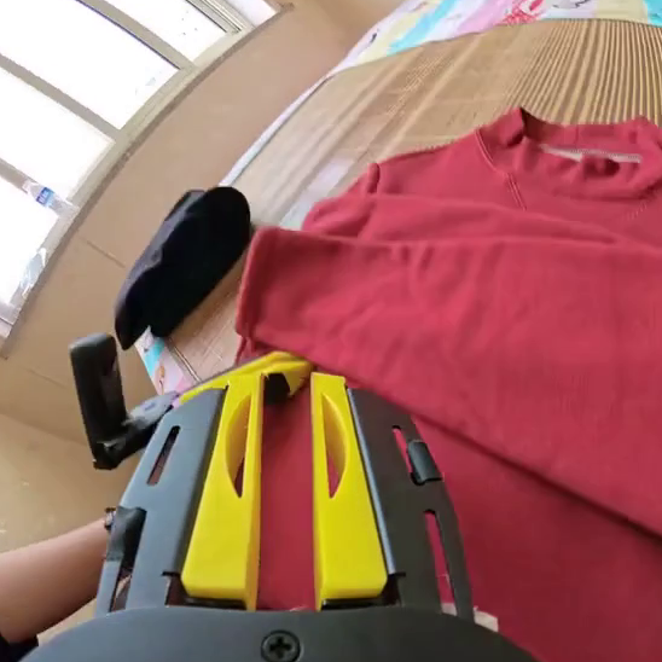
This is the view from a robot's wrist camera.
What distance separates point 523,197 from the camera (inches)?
11.0 inches
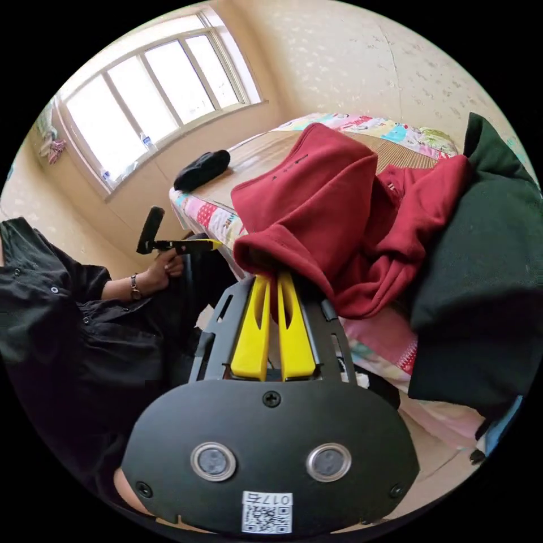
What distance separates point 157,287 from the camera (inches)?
15.1 inches
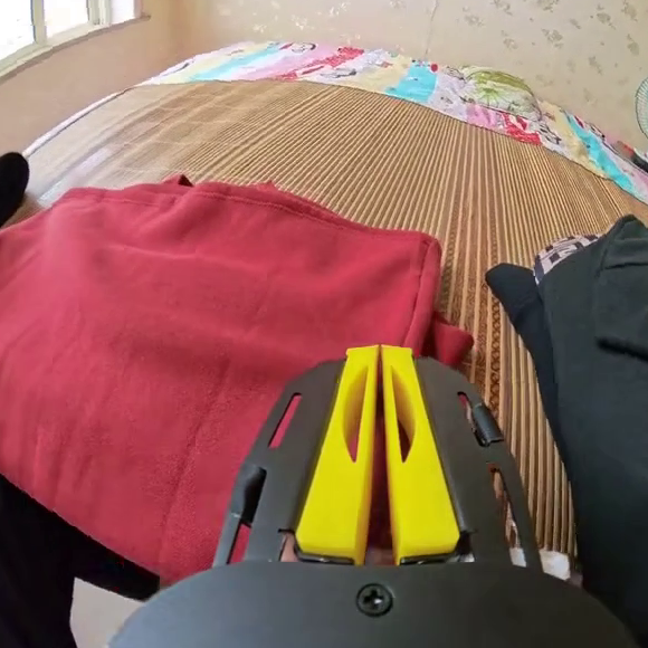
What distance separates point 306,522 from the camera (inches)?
2.4 inches
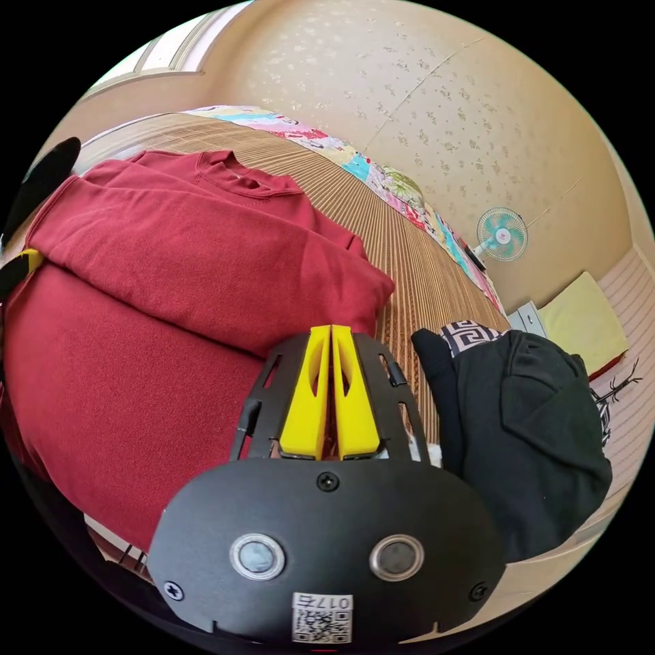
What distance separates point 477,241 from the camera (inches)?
51.6 inches
